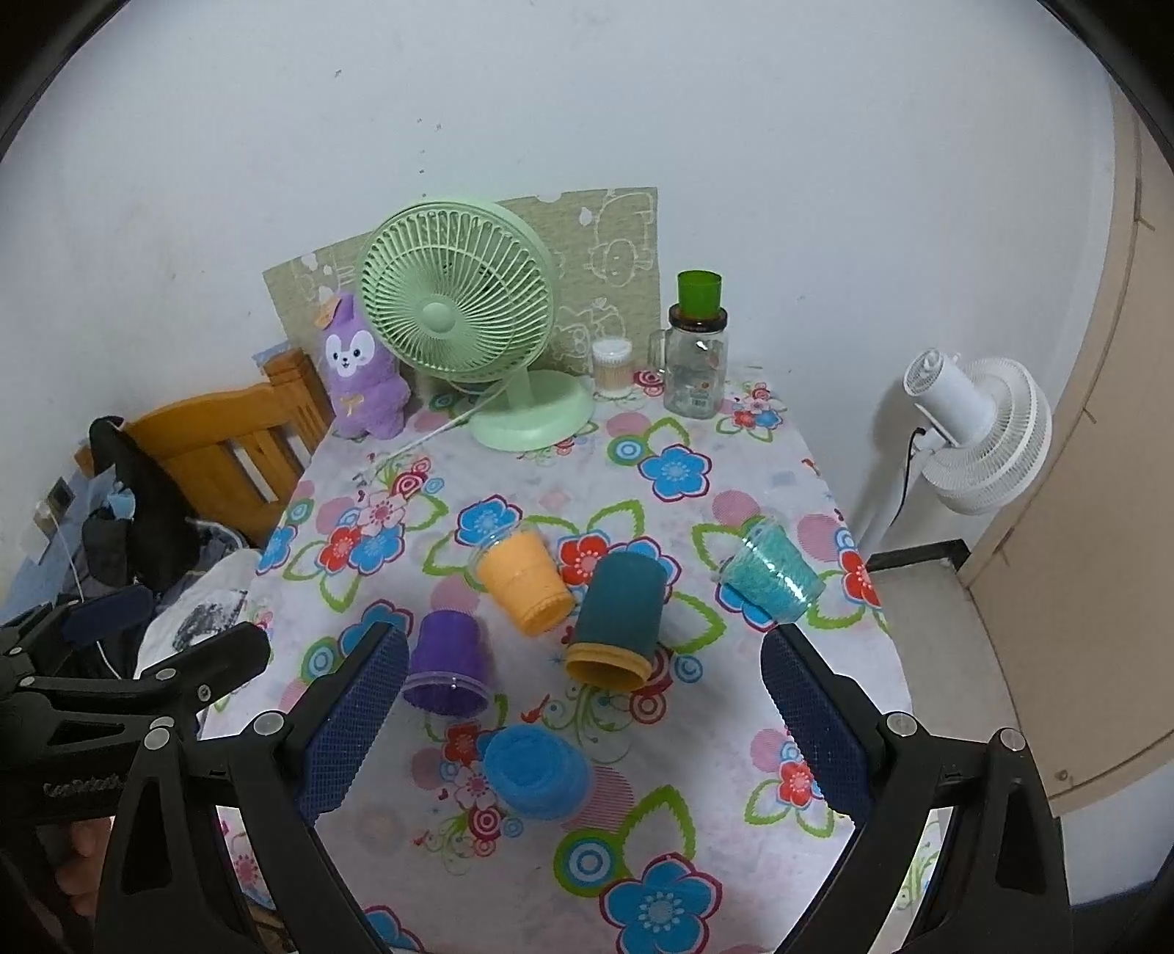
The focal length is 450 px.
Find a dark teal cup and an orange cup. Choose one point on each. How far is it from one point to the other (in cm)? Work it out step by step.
Dark teal cup: at (617, 620), depth: about 33.6 cm
Orange cup: at (524, 580), depth: about 36.9 cm
Difference across the image: about 7.9 cm
Depth difference = 36.9 - 33.6 = 3.3 cm
Straight-line distance = sqrt(difference across the image^2 + depth difference^2) = sqrt(7.9^2 + 3.3^2) = 8.6 cm
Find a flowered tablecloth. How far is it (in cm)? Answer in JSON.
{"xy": [660, 844], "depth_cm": 25.8}
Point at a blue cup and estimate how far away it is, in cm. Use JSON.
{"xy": [536, 771], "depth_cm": 24.2}
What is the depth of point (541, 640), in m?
0.39
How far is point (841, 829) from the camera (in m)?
0.23
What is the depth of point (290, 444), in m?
0.75
